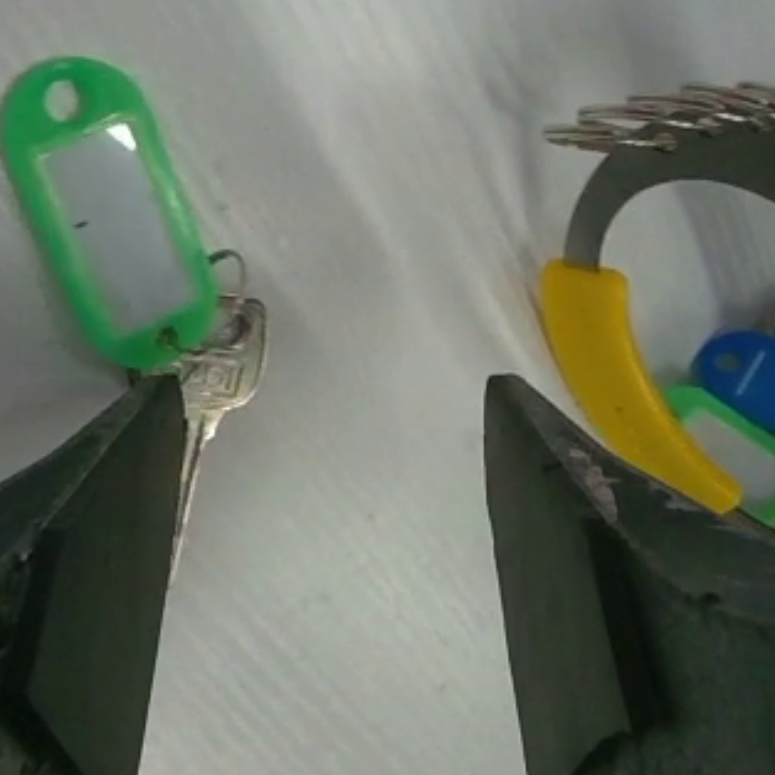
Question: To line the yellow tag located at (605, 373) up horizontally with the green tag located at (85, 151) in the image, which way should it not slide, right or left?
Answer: right

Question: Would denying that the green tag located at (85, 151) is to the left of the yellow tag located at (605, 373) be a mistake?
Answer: yes

